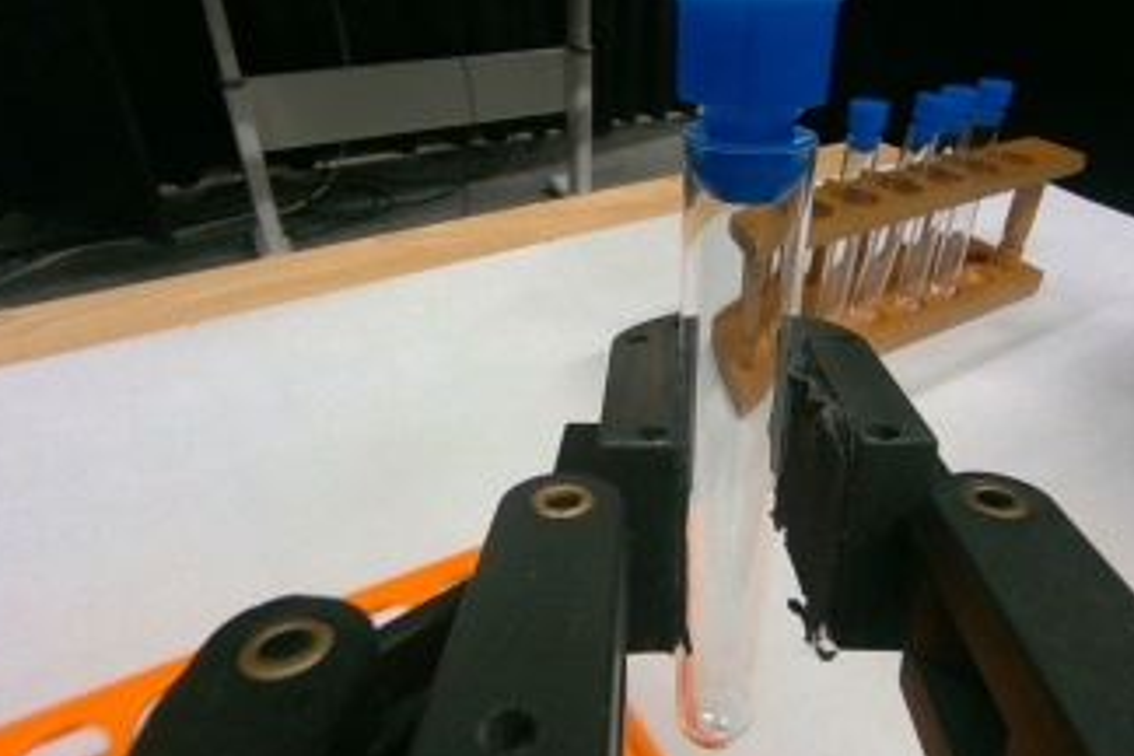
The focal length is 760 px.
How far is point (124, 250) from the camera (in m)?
1.712
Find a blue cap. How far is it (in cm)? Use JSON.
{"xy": [757, 33], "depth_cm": 5.6}
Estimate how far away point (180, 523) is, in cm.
27.5
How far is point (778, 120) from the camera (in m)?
0.061
